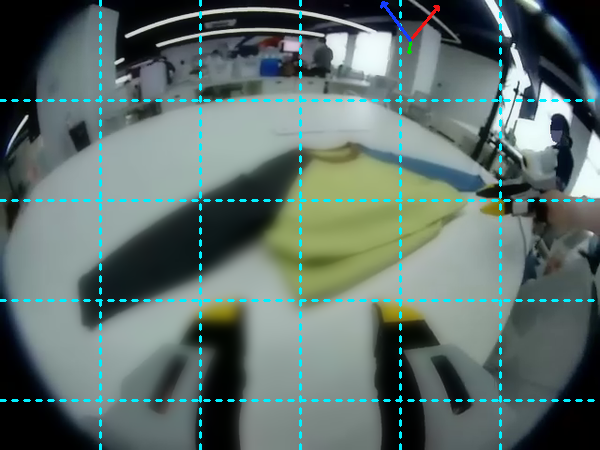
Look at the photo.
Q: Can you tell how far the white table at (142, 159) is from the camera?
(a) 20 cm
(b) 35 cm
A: b
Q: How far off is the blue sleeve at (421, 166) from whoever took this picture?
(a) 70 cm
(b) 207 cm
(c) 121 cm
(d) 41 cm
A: d
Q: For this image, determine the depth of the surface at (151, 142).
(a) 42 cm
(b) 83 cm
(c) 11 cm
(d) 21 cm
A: a
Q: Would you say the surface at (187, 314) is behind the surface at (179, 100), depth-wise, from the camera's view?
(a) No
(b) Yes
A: a
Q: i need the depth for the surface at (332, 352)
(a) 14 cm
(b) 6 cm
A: a
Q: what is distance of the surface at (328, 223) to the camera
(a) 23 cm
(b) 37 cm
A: a
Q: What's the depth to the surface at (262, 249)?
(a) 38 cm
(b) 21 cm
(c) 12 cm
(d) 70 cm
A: b
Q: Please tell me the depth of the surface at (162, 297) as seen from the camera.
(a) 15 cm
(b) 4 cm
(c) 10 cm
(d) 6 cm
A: a
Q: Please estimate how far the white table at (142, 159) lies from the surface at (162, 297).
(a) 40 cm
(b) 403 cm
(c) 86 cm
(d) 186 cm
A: a
